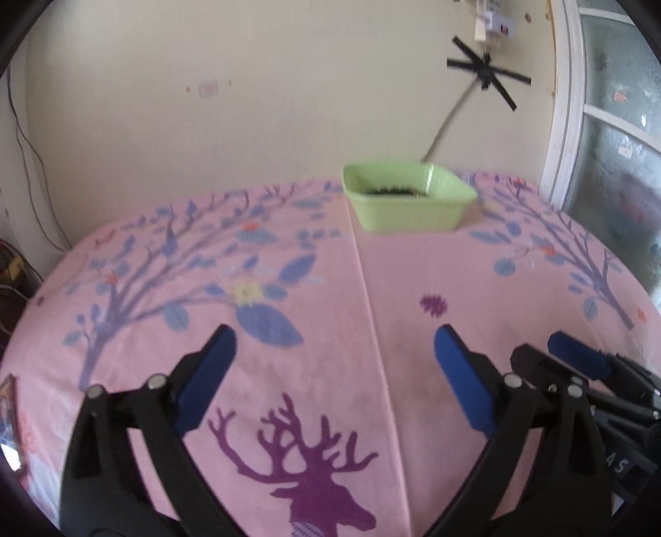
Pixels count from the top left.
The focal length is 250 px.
depth to the surface at (x=483, y=444) (inches) = 4.4
distant one of the surface at (x=128, y=293), the surface at (x=339, y=452) = surface at (x=128, y=293)
camera distance difference the surface at (x=219, y=104) vs the surface at (x=179, y=331) (inches) = 5.4
camera range to the surface at (x=417, y=379) (inches) = 6.3
distance camera to the surface at (x=175, y=283) (inches) = 9.9
